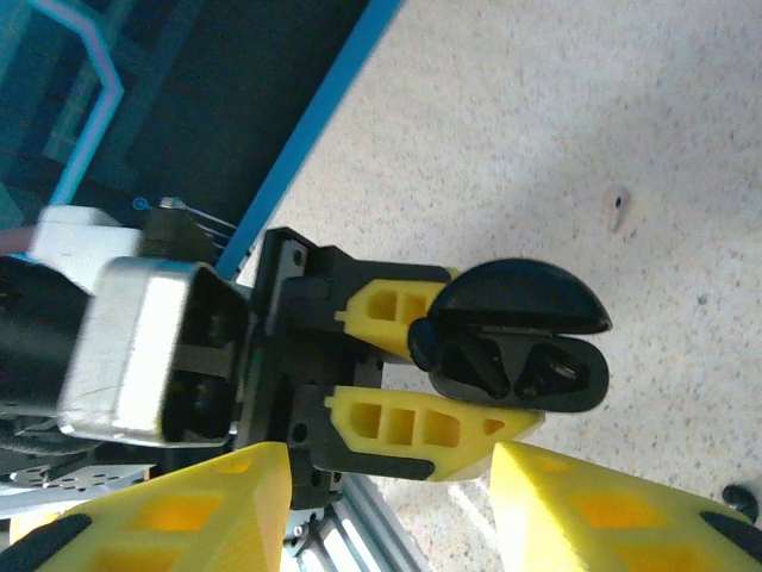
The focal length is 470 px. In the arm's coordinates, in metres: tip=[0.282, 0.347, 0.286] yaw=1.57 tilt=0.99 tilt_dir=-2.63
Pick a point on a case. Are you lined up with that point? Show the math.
Case: at (524, 364)
Spot straight below the gripper: (647, 459)
Offset right in the picture ≈ 0.011 m (as if seen from straight overhead; perspective puts the point's pixel left of the landing spot)
Offset up in the picture ≈ 0.026 m
Picture right, in the arm's axes = (cos(yaw), sin(yaw)) = (cos(1.57), sin(1.57)) = (0.001, 1.000)
Picture up, in the arm's axes = (-sin(yaw), cos(yaw)) = (-1.000, 0.001)
Move = offset right * picture right + offset up * picture up = 0.011 * (0.001, 1.000) + 0.026 * (-1.000, 0.001) = (-0.026, 0.011) m
Target = tip + move = (0.282, 0.347) + (-0.026, 0.011) = (0.256, 0.358) m
Length of the move = sqrt((-0.026)^2 + 0.011^2) = 0.028 m
Lined up (within 0.02 m)? 0.028 >= 0.02, so no
